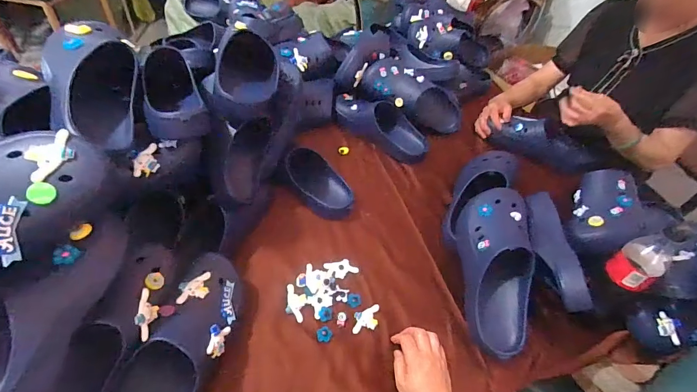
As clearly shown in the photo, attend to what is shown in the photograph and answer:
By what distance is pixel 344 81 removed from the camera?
959 mm

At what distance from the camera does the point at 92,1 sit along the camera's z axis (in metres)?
2.067

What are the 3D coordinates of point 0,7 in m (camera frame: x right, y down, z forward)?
(-1.788, -0.970, 1.893)

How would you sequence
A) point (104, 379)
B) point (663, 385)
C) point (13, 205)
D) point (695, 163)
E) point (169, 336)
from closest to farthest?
point (13, 205)
point (104, 379)
point (169, 336)
point (663, 385)
point (695, 163)

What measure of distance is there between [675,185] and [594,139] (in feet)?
1.280

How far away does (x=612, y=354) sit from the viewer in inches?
27.51

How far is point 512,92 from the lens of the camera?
46.58 inches

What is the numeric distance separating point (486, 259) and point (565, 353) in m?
0.313

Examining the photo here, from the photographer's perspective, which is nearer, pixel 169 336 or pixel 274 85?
pixel 169 336

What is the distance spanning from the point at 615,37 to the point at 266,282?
3.506ft

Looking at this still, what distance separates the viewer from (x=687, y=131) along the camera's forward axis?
2.948 feet

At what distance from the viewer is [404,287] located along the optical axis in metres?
0.688

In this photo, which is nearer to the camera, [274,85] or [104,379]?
[104,379]

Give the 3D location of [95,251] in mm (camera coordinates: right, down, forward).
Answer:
(-306, 67, 446)

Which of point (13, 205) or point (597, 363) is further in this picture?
point (597, 363)

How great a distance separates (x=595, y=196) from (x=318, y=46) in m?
0.720

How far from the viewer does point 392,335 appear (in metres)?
0.634

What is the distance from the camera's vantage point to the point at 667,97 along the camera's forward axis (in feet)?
3.069

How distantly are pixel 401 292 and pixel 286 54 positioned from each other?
0.647 meters

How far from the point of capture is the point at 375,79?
3.028 feet

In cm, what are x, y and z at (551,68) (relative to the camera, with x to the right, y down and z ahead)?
(63.3, -39.8, 115.0)

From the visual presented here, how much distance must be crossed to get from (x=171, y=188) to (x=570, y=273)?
666 millimetres

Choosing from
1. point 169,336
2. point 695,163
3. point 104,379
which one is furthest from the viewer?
point 695,163
